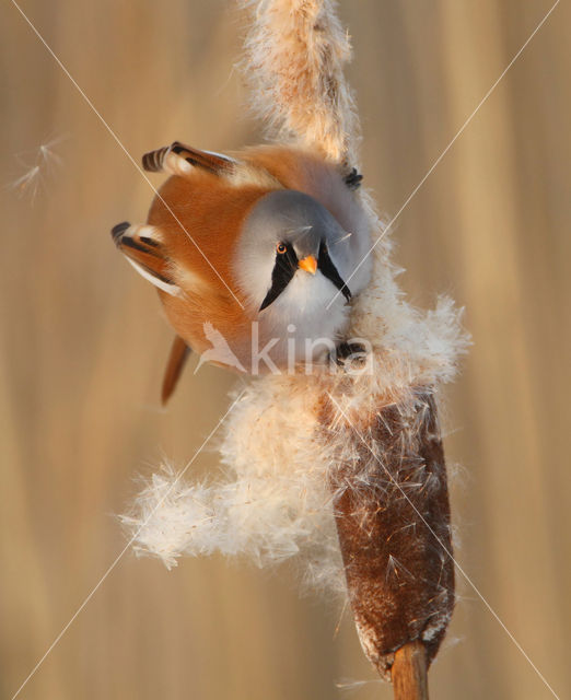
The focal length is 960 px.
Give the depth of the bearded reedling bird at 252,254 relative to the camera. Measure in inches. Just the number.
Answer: 8.9
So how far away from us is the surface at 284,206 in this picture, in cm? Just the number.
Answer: 22.2
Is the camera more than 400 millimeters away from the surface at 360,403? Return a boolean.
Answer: False
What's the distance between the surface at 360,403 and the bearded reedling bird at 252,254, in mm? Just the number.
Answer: 48
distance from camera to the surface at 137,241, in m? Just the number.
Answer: 0.252
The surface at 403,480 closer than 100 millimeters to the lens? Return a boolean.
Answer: False
